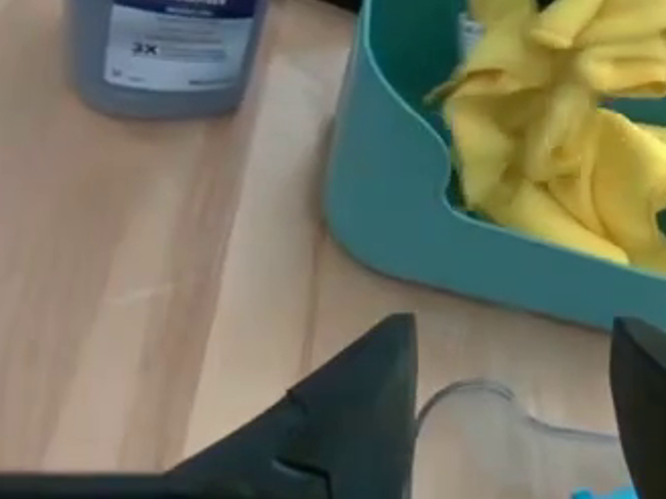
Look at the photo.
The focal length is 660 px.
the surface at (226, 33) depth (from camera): 33.4 centimetres
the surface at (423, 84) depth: 42.0 centimetres
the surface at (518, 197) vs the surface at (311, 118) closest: the surface at (518, 197)
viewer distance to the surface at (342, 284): 34.2 centimetres
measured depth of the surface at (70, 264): 30.6 centimetres
